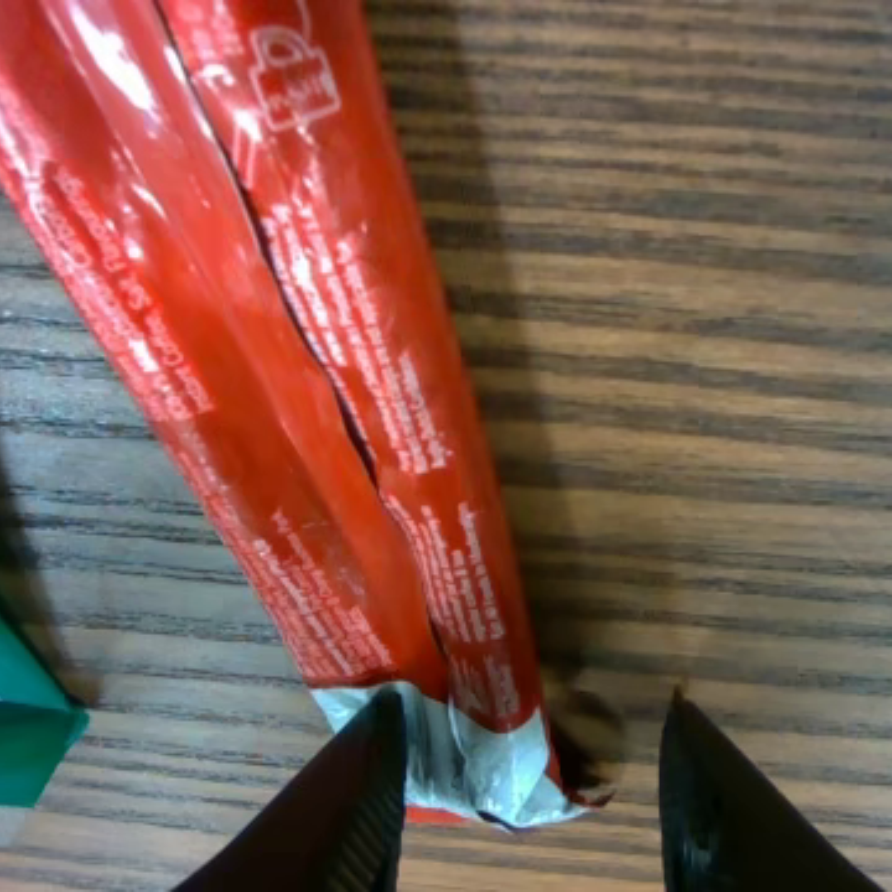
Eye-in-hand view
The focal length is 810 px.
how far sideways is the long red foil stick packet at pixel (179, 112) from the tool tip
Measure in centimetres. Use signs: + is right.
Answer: -2.5
